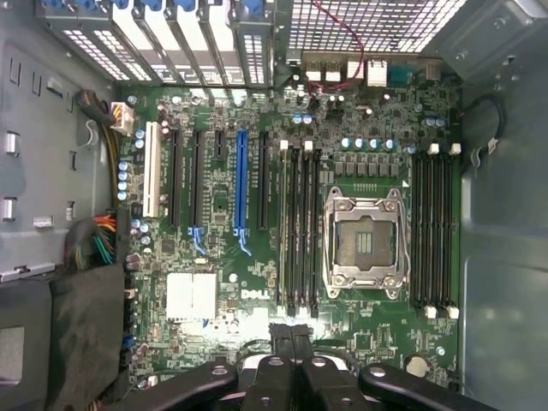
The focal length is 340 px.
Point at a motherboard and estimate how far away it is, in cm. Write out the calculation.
Location: (289, 205)
Edge pixels: (132, 226), (458, 230)
Apparent size = √((458 - 132)² + (230 - 226)²) = 326 px
Real size ≈ 30.4 cm
Distance from the camera = focal length × real size / apparent size = 340 × 30.4 / 326 = 31.7 cm
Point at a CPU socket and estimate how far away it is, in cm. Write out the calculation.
Location: (366, 257)
Edge pixels: (365, 288), (367, 197)
Apparent size = √((367 - 365)² + (288 - 197)²) = 91 px
Real size ≈ 8.4 cm
Distance from the camera = focal length × real size / apparent size = 340 × 8.4 / 91 = 31.4 cm
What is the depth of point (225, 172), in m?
0.32
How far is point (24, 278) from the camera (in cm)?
20.1
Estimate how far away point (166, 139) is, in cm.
31.6
